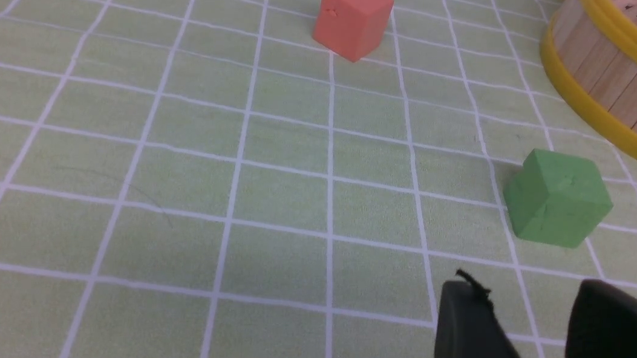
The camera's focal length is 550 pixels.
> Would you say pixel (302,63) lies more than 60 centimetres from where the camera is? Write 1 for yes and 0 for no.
0
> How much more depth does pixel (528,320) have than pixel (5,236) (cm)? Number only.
3.4
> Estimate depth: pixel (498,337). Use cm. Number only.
9.3
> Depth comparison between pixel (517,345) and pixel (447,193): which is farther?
pixel (447,193)
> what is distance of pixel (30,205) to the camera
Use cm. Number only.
23.1
